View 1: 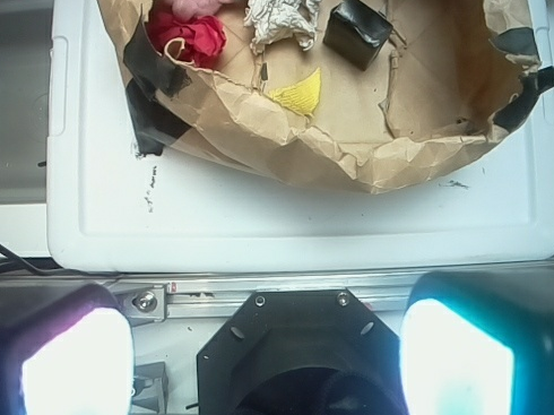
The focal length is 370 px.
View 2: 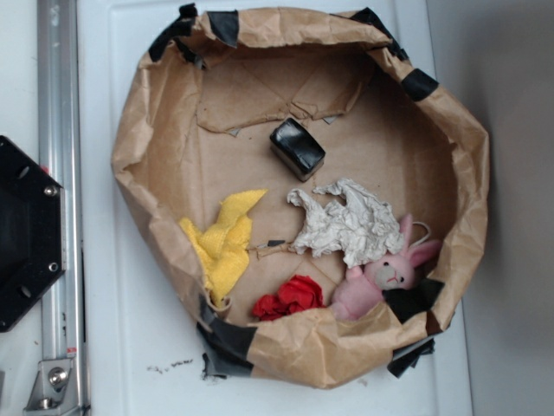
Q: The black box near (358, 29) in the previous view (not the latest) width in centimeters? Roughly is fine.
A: 4
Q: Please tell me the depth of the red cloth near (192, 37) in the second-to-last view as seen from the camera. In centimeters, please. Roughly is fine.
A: 26
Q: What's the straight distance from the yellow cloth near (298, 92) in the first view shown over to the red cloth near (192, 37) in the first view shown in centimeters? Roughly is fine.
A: 8
